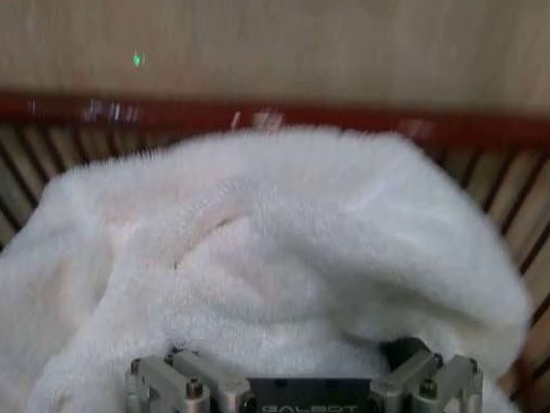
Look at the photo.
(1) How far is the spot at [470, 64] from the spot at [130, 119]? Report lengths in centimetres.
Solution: 17.4 cm
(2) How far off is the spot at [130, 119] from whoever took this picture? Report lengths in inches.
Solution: 7.4 in
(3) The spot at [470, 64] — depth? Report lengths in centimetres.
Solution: 16.7 cm
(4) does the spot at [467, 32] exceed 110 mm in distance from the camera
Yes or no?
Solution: Yes
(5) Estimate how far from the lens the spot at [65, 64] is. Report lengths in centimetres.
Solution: 18.1 cm
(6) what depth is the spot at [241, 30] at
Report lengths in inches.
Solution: 7.1 in
